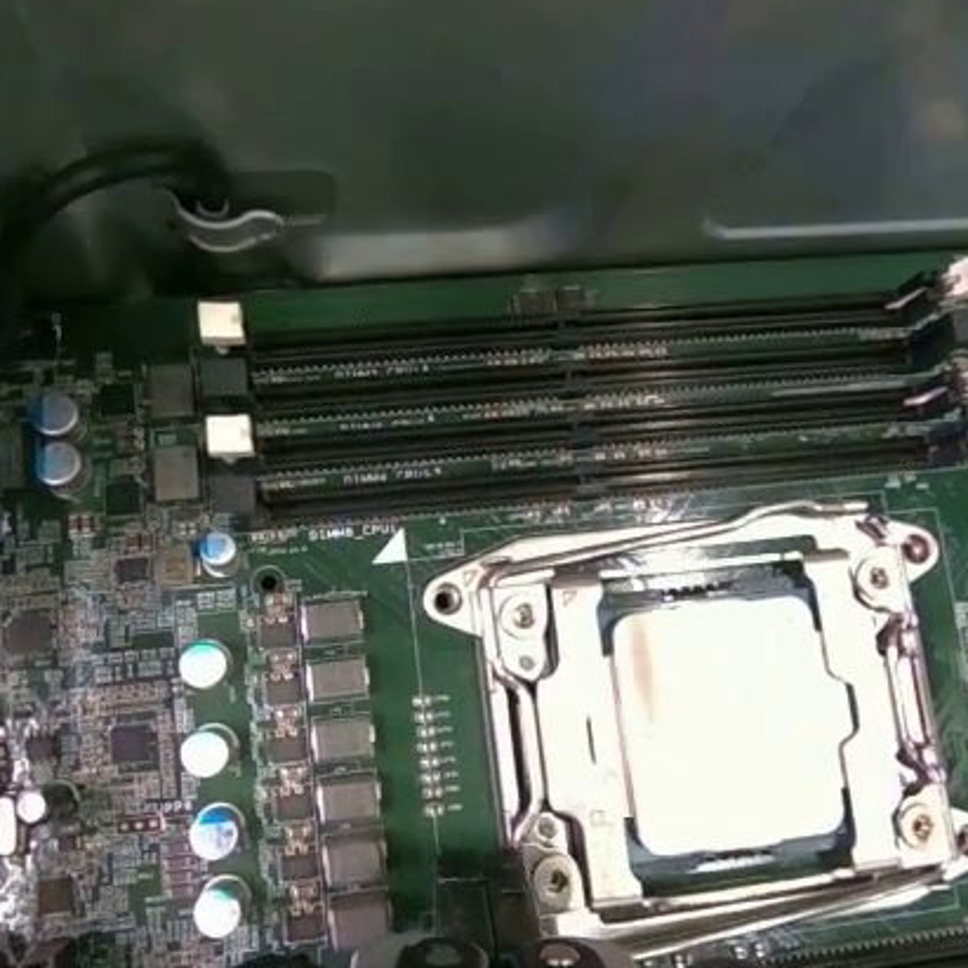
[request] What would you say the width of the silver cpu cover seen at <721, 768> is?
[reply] 3.2 in
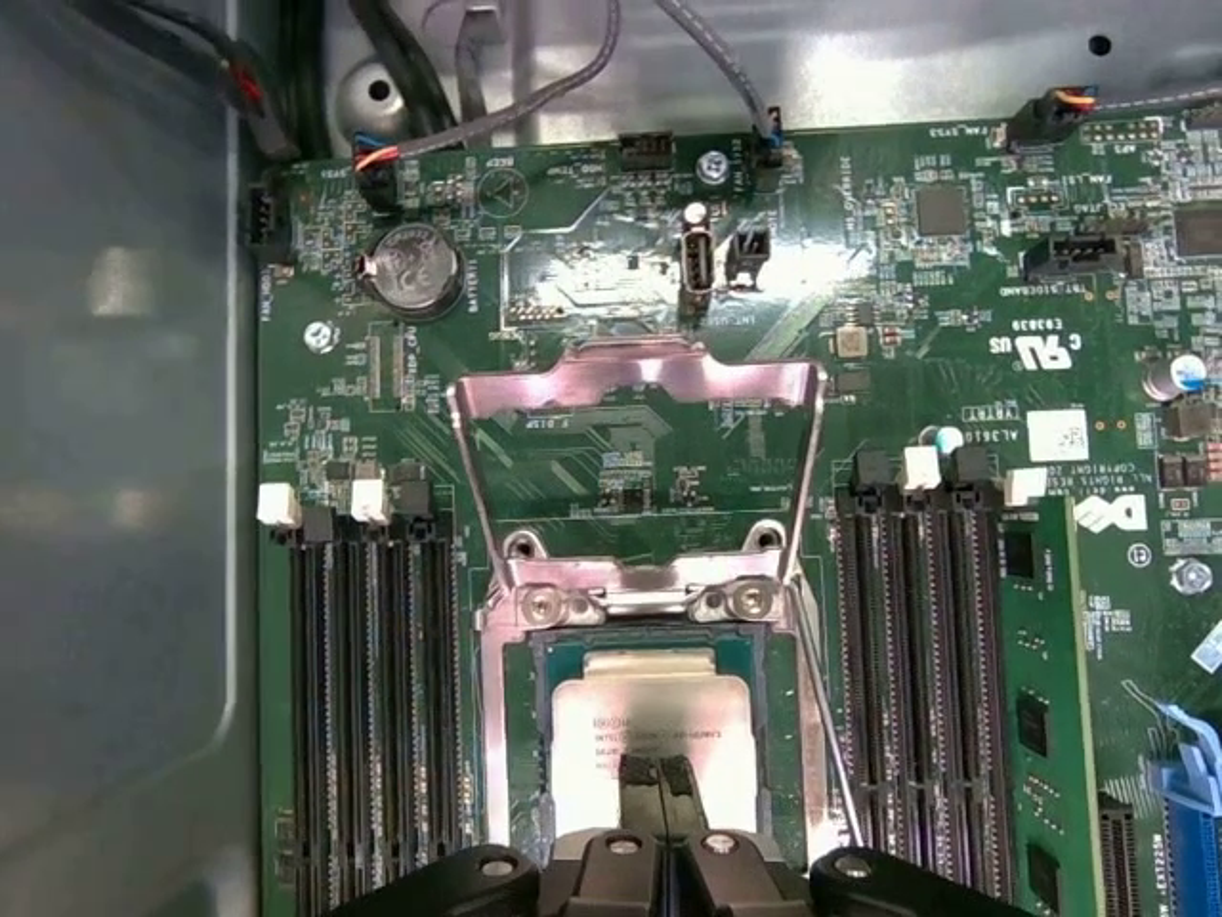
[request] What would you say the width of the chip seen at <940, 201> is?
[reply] 0.5 in
